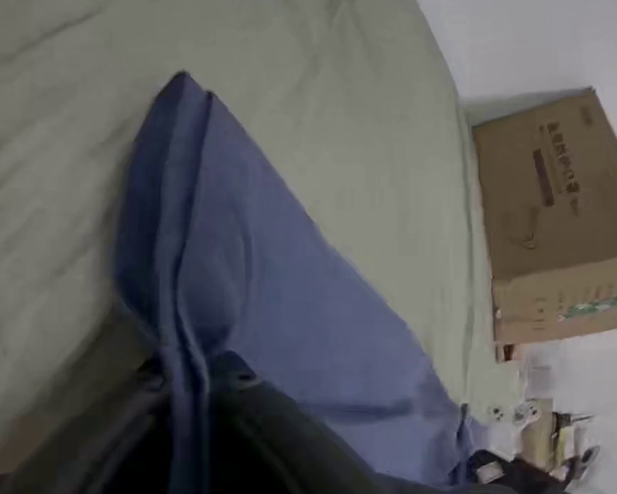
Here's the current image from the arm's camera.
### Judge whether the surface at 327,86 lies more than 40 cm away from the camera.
No

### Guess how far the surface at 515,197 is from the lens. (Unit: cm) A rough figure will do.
Roughly 116 cm

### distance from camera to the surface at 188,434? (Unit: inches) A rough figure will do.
Roughly 3 in

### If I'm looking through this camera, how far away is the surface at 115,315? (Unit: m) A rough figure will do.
Roughly 0.11 m

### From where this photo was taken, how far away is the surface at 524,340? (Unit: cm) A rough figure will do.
Roughly 138 cm

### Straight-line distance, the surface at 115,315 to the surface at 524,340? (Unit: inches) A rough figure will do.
Roughly 62 in

